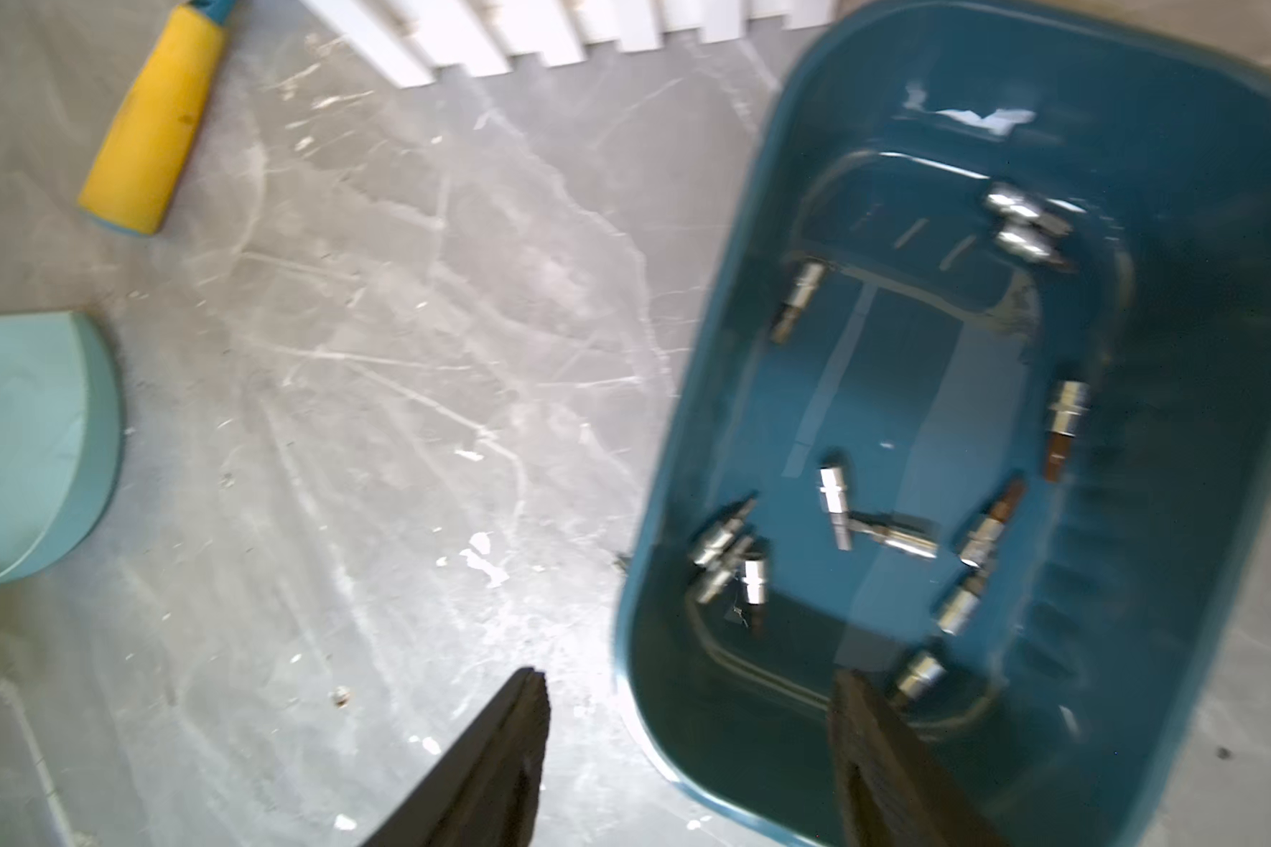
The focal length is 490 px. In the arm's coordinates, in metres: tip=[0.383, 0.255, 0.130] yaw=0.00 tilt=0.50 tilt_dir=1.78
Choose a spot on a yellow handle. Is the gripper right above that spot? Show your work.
Yellow handle: pixel (127, 193)
Spot straight below the gripper: (711, 551)
Offset right in the image: about -0.271 m
Offset up in the image: about 0.149 m
Image right, in the arm's axes = (cos(yaw), sin(yaw)) = (cos(0.00), sin(0.00)) = (1.000, 0.000)
Image up, in the arm's axes = (-sin(yaw), cos(yaw)) = (0.000, 1.000)
Move = offset right * image right + offset up * image up = -0.271 * (1.000, 0.000) + 0.149 * (0.000, 1.000) = (-0.271, 0.149) m
New position = tip + move = (0.383, 0.255) + (-0.271, 0.149) = (0.112, 0.404) m
Length of the move = sqrt((-0.271)^2 + 0.149^2) = 0.309 m
Lined up (within 0.02 m)? 0.309 >= 0.02, so no
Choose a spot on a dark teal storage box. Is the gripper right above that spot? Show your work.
Dark teal storage box: pixel (955, 91)
Spot straight below the gripper: (711, 551)
Offset right in the image: about 0.084 m
Offset up in the image: about 0.157 m
Image right, in the arm's axes = (cos(yaw), sin(yaw)) = (cos(0.00), sin(0.00)) = (1.000, 0.000)
Image up, in the arm's axes = (-sin(yaw), cos(yaw)) = (0.000, 1.000)
Move = offset right * image right + offset up * image up = 0.084 * (1.000, 0.000) + 0.157 * (0.000, 1.000) = (0.084, 0.157) m
New position = tip + move = (0.383, 0.255) + (0.084, 0.157) = (0.467, 0.412) m
Length of the move = sqrt(0.084^2 + 0.157^2) = 0.178 m
Lined up (within 0.02 m)? 0.178 >= 0.02, so no
